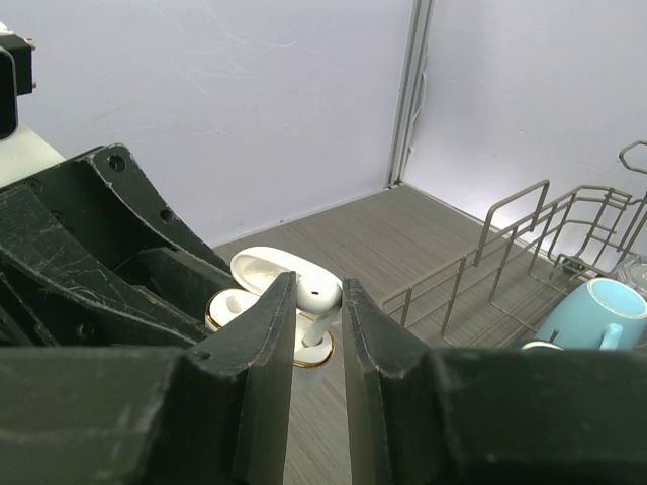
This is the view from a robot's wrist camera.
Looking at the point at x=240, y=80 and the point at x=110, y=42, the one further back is the point at x=240, y=80.
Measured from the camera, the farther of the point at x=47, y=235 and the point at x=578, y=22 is the point at x=578, y=22.
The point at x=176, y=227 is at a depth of 18.3 cm.
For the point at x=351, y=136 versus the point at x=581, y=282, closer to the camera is the point at x=581, y=282.
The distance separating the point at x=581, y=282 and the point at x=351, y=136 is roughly 49.7 cm.
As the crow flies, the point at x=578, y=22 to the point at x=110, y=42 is 65.4 cm.
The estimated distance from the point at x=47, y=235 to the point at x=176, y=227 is 5.1 cm.
